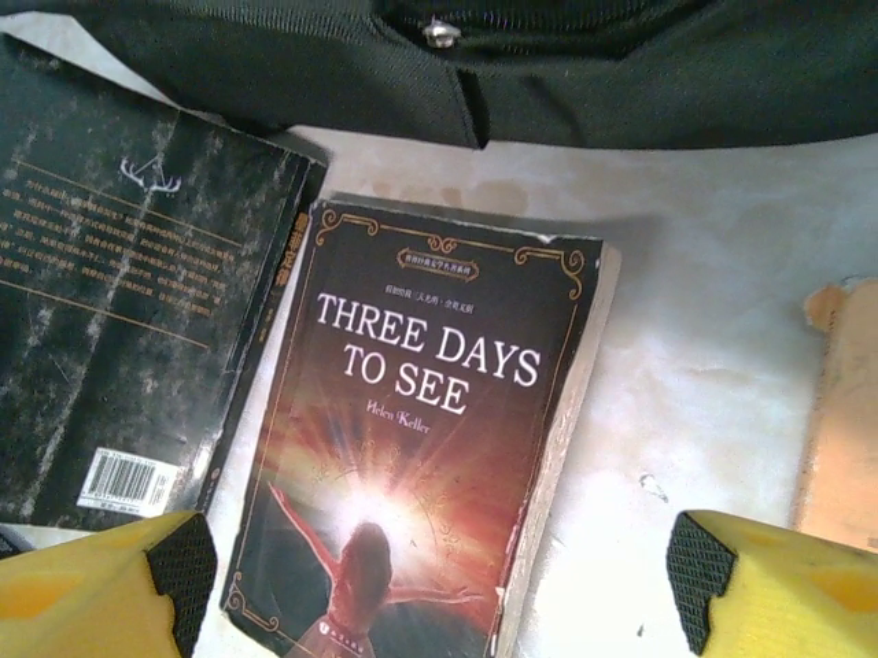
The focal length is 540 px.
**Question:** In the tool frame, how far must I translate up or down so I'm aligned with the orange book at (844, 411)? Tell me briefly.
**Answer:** It's 2.2 centimetres down.

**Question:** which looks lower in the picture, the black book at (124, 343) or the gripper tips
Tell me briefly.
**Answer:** The gripper tips are lower in the picture.

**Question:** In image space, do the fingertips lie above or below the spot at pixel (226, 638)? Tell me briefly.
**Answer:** In the picture, the fingertips are above the spot at pixel (226, 638).

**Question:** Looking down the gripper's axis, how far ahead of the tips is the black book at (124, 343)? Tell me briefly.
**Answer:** Something like 16.3 centimetres.

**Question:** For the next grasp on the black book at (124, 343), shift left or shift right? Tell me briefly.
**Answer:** For the black book at (124, 343), it's left.

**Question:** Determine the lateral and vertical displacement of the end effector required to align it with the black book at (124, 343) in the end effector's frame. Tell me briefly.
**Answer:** Move 15.2 centimetres left and 4.4 centimetres down.

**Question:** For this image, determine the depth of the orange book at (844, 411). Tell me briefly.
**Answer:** The camera is 16.6 centimetres from the orange book at (844, 411).

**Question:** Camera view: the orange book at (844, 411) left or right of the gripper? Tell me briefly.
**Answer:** Right, judging by the image.

